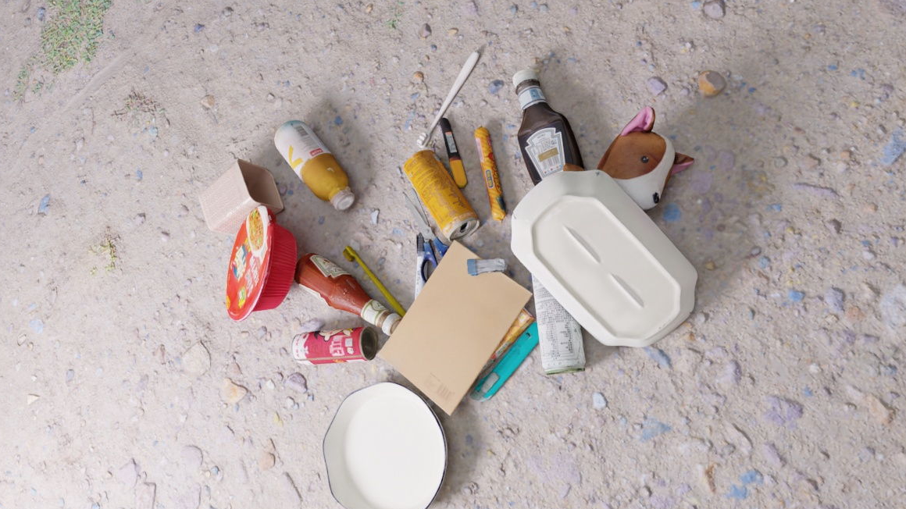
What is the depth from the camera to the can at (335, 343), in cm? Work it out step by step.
Edge pixels: (291, 349), (378, 341)
Physical span parallel to the image plane ≈ 13.9 cm
Span in pixels = √((378 - 291)² + (349 - 341)²) = 87 px
Focal length ≈ 720 px
Depth = focal length × physical span / span in pixels = 720 × 13.9 / 87 = 115.0 cm
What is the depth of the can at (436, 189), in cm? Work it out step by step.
Edge pixels: (413, 154), (466, 236)
Physical span parallel to the image plane ≈ 15.0 cm
Span in pixels = √((466 - 413)² + (236 - 154)²) = 98 px
Depth = focal length × physical span / span in pixels = 720 × 15.0 / 98 = 110.2 cm
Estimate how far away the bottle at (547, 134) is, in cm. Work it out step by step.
Edge pixels: (524, 69), (558, 172)
Physical span parallel to the image plane ≈ 16.0 cm
Span in pixels = √((558 - 524)² + (172 - 69)²) = 108 px
Depth = focal length × physical span / span in pixels = 720 × 16.0 / 108 = 106.7 cm
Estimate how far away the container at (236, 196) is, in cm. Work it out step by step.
Edge pixels: (202, 212), (273, 178)
Physical span parallel to the image plane ≈ 13.9 cm
Span in pixels = √((273 - 202)² + (212 - 178)²) = 79 px
Depth = focal length × physical span / span in pixels = 720 × 13.9 / 79 = 126.7 cm
